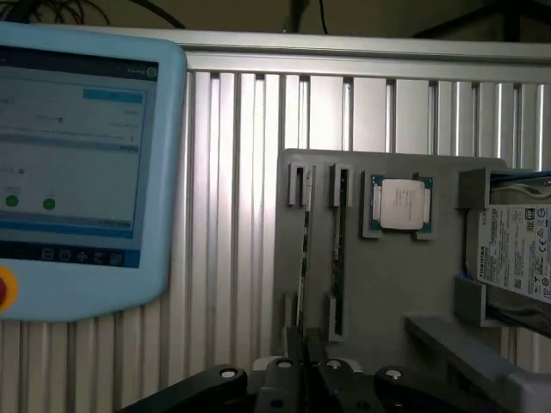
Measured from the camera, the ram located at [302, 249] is 295 millimetres away.
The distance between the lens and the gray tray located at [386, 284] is 299 millimetres.
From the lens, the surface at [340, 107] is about 307 millimetres away.
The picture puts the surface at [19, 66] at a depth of 265 millimetres.
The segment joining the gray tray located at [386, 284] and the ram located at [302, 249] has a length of 82 millimetres.
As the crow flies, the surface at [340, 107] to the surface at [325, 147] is 39 millimetres.
